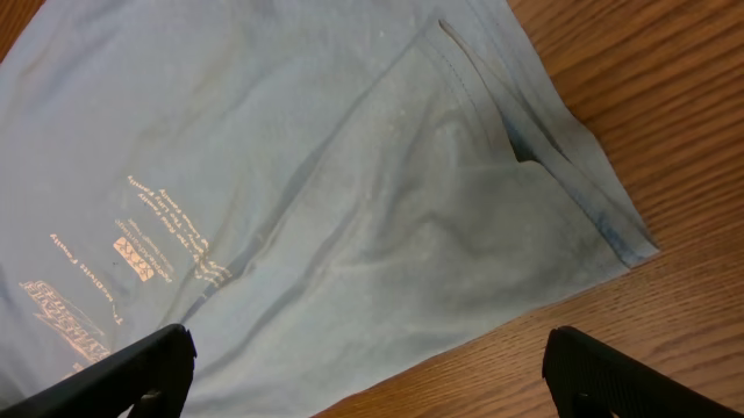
Is the gripper's aim off the T-shirt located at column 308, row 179 by no more than 2 centimeters? (yes/no) -> no
How much distance separates the camera from the T-shirt? Reply in plain English. -> I'd say 24.0 centimeters.
